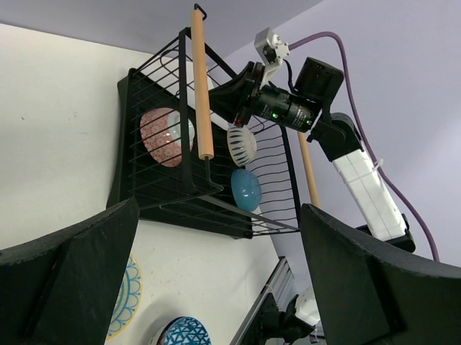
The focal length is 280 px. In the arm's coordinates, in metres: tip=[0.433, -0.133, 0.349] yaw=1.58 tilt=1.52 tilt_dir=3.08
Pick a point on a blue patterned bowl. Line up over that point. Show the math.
Blue patterned bowl: at (184, 330)
Spot straight below the gripper: left of the image
Gap right in the image ≈ 0.292 m
Gap up in the image ≈ -0.021 m
Image right, in the arm's axes = (cos(yaw), sin(yaw)) = (cos(1.58), sin(1.58)) = (-0.009, 1.000)
Image up, in the arm's axes = (-sin(yaw), cos(yaw)) = (-1.000, -0.009)
Move = gap right × image right + gap up × image up = 0.292 × (-0.009, 1.000) + (-0.021) × (-1.000, -0.009) = (0.018, 0.292) m
Target = tip + move = (0.433, -0.133) + (0.018, 0.292) = (0.451, 0.159) m
Distance to move = √(0.018² + 0.292²) = 0.293 m
Lined up before the move (within 0.02 m)? 0.293 ≥ 0.02, so no
